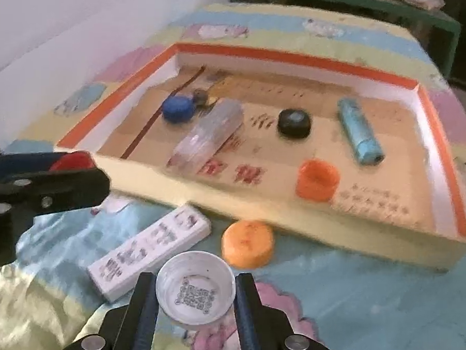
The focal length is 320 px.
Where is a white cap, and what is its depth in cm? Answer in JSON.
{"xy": [195, 293], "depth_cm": 12.0}
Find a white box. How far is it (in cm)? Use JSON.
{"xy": [151, 254], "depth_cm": 18.2}
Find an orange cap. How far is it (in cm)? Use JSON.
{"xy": [248, 241], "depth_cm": 17.9}
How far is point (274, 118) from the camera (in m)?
0.274
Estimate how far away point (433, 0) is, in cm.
69.1
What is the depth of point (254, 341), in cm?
8.2
